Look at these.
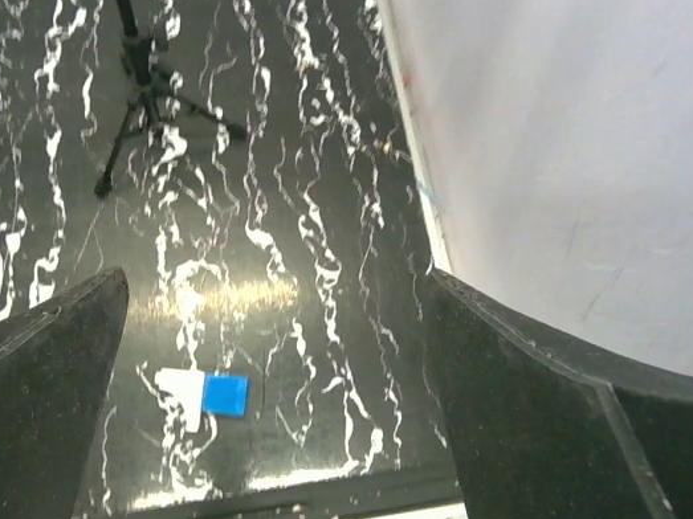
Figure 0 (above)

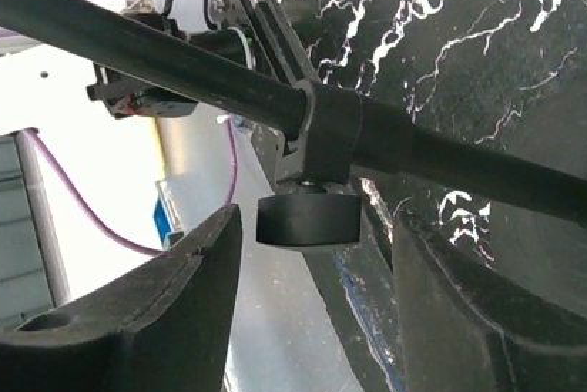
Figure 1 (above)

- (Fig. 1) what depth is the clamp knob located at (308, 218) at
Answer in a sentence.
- It's roughly 13.3 cm from the lens.
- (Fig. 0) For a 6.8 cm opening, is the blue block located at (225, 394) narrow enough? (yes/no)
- yes
